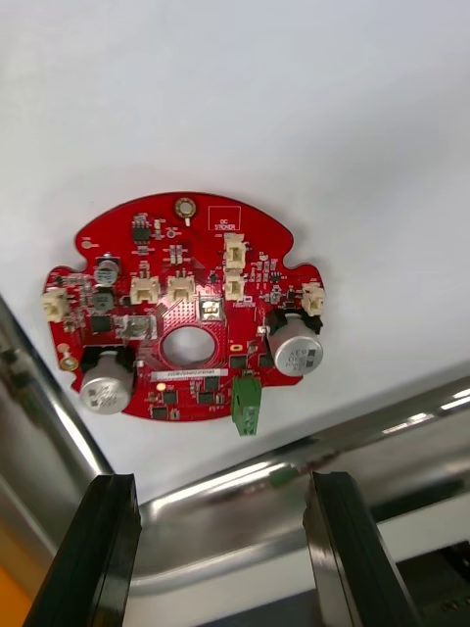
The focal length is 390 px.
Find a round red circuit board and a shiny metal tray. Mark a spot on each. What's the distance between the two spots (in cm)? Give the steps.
Round red circuit board: pixel (186, 310), depth ≈ 12.8 cm
Shiny metal tray: pixel (294, 471), depth ≈ 16.0 cm
Difference across the image ≈ 8.0 cm
Depth difference = 16.0 − 12.8 = 3.2 cm
Distance = √(difference across the image² + depth difference²) = √(8.0² + 3.2²) = 8.6 cm
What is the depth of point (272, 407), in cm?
16.0
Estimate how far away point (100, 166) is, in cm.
12.0
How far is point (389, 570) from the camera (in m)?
0.072
